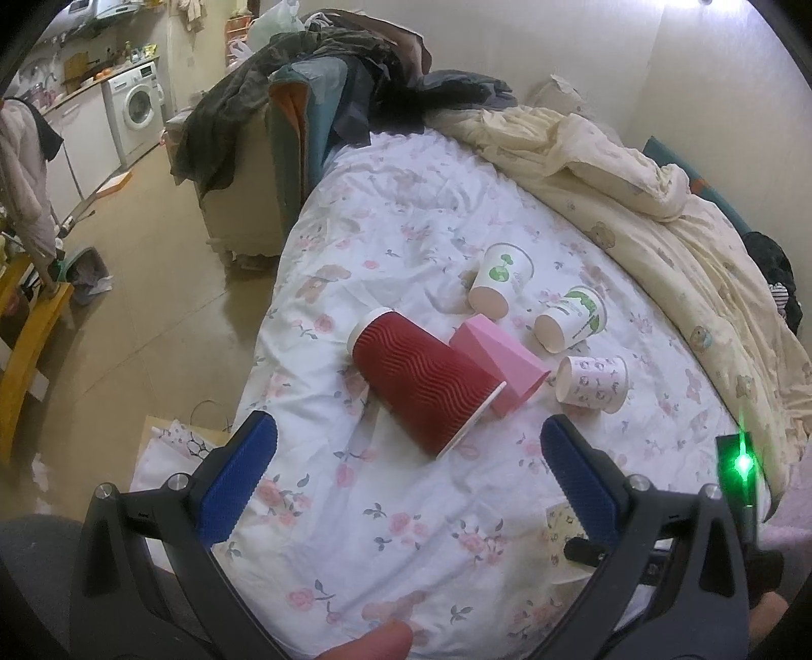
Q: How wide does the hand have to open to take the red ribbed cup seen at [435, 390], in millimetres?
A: About 70 millimetres, judging by the image.
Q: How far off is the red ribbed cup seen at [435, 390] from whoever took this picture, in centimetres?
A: 23 centimetres from the camera.
